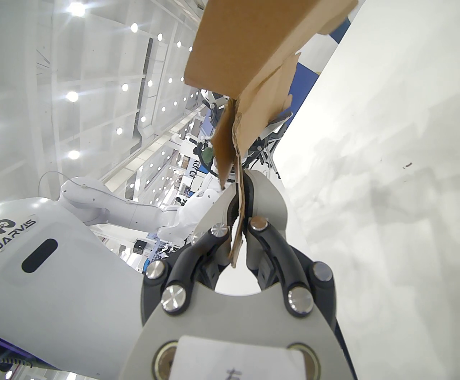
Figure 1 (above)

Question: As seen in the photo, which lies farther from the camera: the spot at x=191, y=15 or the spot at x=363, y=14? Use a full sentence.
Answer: Comparing the spot at x=191, y=15 with the spot at x=363, y=14, the object at greater depth is the spot at x=191, y=15.

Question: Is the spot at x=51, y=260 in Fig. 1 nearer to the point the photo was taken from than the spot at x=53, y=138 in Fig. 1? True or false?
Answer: True.

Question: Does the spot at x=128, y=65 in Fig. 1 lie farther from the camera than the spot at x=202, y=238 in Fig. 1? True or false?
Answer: True.

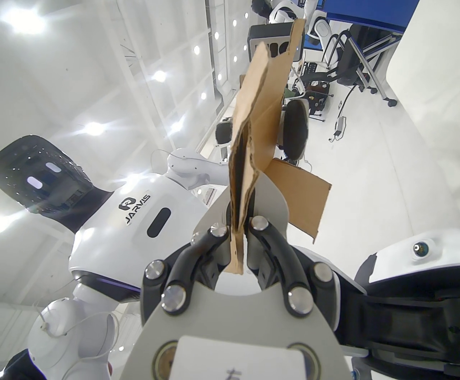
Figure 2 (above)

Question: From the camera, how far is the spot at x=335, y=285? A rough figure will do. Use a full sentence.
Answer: In camera coordinates, the spot at x=335, y=285 has a depth of 0.06 meters.

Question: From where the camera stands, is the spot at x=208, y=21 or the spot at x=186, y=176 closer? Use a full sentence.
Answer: Checking the spot at x=208, y=21 against the spot at x=186, y=176, the one with less depth is the spot at x=186, y=176.

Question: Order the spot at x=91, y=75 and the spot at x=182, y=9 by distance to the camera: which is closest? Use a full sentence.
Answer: Weighing the spot at x=91, y=75 against the spot at x=182, y=9 for camera distance, the nearer is the spot at x=91, y=75.

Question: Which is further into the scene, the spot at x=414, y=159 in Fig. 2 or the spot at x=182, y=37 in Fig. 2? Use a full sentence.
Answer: From the camera's viewpoint, the farther of the spot at x=414, y=159 in Fig. 2 and the spot at x=182, y=37 in Fig. 2 is the spot at x=182, y=37 in Fig. 2.

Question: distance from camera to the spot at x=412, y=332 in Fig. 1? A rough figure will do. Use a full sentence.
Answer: Along the camera's viewing axis, the spot at x=412, y=332 in Fig. 1 is 0.16 meters out.

